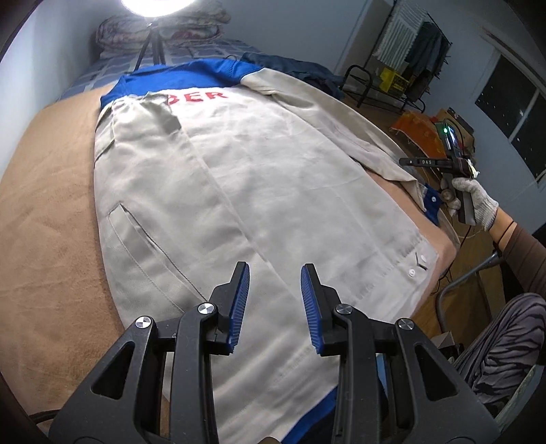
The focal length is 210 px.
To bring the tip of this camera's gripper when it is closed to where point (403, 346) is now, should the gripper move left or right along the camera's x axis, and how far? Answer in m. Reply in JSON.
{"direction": "right", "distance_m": 0.054}

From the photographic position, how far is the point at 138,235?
0.174m

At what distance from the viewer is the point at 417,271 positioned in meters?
0.248

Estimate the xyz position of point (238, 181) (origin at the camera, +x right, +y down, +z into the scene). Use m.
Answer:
(-0.042, -0.045, 0.258)

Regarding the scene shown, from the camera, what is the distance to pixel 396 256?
0.842 ft

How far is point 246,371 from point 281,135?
33.8 cm

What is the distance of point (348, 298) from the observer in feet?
0.686

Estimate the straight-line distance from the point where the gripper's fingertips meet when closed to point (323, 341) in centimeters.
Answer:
6.0

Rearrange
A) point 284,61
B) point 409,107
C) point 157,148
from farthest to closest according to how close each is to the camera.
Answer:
point 409,107, point 284,61, point 157,148

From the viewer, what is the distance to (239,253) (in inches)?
7.52

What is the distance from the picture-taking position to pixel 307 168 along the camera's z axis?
1.009ft

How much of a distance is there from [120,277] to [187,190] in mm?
115

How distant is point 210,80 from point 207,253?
1.642 ft

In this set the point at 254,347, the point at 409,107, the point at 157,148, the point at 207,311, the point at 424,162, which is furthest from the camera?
the point at 409,107

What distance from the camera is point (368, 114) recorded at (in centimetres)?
160.7

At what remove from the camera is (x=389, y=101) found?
2.064 meters

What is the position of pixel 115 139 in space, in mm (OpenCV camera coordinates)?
(-226, -113, 227)

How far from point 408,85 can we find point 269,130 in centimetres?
239.7

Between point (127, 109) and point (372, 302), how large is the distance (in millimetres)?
455

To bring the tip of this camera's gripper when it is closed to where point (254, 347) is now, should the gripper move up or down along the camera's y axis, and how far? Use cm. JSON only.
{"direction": "down", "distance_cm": 6.8}

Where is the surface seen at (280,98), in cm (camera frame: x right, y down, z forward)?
(1.7, -26.7, 42.2)

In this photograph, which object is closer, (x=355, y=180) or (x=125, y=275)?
(x=125, y=275)

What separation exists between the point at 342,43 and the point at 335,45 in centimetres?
8.4

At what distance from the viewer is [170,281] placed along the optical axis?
15.7 centimetres

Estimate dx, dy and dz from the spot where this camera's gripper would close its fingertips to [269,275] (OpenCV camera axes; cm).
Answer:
(-0.3, 1.6, 5.6)

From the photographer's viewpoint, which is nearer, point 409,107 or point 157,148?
point 157,148

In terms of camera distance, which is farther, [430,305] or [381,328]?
[430,305]
